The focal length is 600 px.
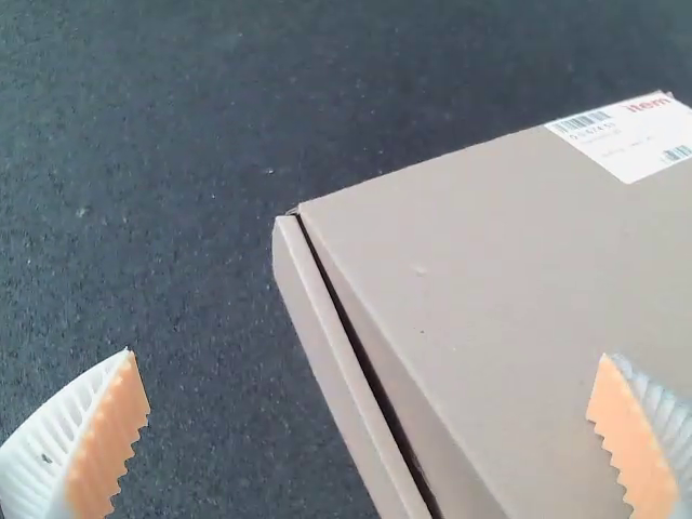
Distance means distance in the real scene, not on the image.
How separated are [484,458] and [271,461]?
0.393 feet

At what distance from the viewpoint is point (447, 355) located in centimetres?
16.5

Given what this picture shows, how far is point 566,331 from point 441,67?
0.609 ft

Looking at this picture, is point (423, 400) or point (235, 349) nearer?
point (423, 400)

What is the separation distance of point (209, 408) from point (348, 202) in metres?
0.12

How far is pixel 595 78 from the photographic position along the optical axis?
12.84 inches

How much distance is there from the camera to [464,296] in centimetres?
17.3

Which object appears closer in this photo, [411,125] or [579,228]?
[579,228]

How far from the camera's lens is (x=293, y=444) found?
0.25 metres

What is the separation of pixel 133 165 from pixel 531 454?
0.708ft

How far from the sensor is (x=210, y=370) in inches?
9.72

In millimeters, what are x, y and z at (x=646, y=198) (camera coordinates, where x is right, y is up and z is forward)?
(100, 26, 196)

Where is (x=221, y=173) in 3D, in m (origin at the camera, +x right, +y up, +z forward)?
(-0.071, 0.045, 0.268)

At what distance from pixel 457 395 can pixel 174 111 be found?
198 millimetres

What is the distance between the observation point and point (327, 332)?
17.1 cm

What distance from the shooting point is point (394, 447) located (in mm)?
168

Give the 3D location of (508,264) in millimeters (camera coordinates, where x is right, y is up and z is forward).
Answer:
(41, 2, 179)

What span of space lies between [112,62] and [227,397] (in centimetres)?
18.3

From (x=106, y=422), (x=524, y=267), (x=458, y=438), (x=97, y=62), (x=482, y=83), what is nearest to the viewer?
(x=106, y=422)

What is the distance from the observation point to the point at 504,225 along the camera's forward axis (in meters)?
0.18

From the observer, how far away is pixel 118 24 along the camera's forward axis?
0.28 metres

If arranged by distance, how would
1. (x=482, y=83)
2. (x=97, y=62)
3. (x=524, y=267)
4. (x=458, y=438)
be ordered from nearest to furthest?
(x=458, y=438) → (x=524, y=267) → (x=97, y=62) → (x=482, y=83)

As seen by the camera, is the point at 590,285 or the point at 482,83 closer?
the point at 590,285
